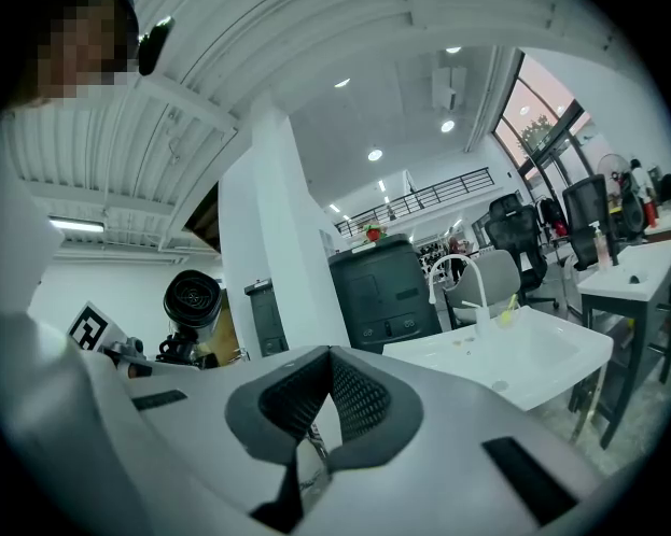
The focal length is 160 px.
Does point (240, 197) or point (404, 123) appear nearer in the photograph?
point (240, 197)

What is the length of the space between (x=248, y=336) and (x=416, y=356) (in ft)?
4.352

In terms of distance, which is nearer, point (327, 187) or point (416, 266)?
point (416, 266)

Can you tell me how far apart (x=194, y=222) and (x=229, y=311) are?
207.6cm

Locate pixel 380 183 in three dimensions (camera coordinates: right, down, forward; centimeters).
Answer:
(187.4, -348.4, 613.0)

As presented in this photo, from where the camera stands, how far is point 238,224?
1432 mm

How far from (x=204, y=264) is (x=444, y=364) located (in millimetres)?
4703

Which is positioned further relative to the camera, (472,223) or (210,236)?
(472,223)

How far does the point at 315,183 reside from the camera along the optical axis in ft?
19.311

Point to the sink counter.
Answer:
[507,353]

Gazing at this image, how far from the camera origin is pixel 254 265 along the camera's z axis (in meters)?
1.364

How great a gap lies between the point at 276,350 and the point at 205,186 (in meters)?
2.073

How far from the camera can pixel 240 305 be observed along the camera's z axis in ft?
4.366

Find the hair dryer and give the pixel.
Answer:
[193, 302]

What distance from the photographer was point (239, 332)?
129.6cm

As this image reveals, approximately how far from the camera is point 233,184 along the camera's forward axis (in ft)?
4.954

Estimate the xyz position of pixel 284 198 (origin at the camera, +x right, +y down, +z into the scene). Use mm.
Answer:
(-256, -351, 763)

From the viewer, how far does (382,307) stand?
34.32 inches

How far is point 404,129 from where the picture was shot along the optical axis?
408.9 cm
